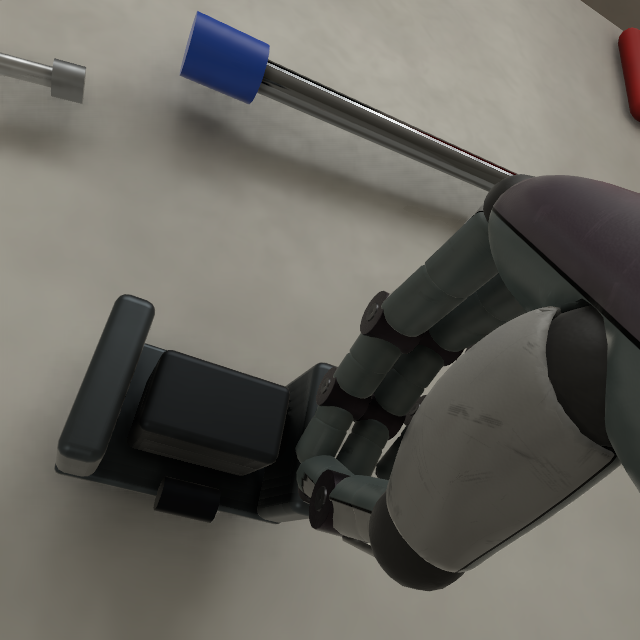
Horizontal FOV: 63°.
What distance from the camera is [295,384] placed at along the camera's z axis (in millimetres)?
264

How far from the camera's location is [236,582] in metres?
0.276

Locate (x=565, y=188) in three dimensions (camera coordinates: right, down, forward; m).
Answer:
(0.048, -0.026, 0.102)

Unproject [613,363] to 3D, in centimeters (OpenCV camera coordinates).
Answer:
(4.0, 0.6, 7.1)

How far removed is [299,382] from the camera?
0.850 feet

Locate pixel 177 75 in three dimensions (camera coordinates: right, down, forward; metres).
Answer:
(-0.106, -0.182, 0.388)

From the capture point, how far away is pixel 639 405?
65 millimetres

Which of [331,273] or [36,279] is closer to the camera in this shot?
[36,279]

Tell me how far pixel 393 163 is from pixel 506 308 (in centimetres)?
33.4

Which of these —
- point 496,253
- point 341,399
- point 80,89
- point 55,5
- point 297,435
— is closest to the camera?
point 496,253

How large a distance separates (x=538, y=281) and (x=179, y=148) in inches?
12.73

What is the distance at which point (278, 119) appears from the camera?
416 millimetres

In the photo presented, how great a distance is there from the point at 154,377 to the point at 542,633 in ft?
1.018

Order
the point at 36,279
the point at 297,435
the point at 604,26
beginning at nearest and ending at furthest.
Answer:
the point at 297,435
the point at 36,279
the point at 604,26

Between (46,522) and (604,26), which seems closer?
(46,522)

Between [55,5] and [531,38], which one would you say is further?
[531,38]

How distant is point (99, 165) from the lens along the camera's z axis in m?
0.332

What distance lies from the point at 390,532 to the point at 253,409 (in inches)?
5.00

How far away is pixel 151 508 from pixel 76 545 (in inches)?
1.47

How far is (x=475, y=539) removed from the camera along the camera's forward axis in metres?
0.093

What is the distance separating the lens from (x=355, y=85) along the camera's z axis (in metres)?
0.473

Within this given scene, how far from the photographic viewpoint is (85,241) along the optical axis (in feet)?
1.016

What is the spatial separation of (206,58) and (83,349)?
0.201 meters
